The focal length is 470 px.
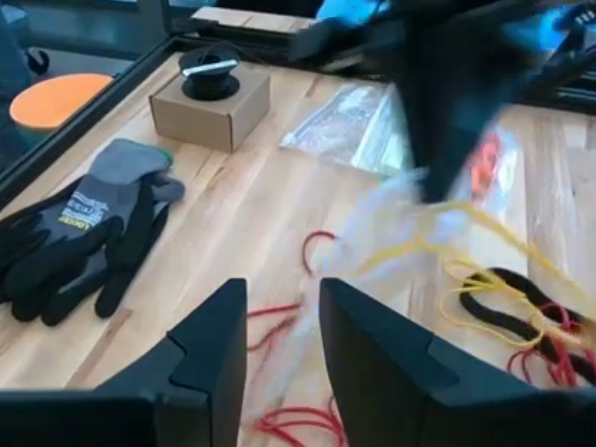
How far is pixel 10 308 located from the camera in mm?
361

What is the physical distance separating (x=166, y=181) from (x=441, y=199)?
318 millimetres

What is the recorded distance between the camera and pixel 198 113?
505 millimetres

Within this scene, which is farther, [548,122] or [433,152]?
[548,122]

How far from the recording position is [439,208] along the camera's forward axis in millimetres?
473

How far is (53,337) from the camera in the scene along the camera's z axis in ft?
1.138

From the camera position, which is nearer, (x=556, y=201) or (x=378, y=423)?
(x=378, y=423)

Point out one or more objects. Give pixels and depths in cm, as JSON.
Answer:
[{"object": "bag", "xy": [413, 218], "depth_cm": 46.1}]

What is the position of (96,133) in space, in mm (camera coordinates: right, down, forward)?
(-247, -110, 543)

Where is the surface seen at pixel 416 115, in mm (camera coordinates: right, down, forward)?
(54, -50, 224)

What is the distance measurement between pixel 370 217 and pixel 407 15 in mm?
261

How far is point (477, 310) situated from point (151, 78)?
522 mm

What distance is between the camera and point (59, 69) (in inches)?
91.12

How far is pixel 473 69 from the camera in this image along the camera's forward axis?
20.5cm

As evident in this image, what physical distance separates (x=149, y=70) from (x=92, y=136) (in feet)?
0.548

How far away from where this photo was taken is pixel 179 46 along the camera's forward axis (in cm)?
70.7

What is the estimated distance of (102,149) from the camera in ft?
1.711

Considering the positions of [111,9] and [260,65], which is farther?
[111,9]
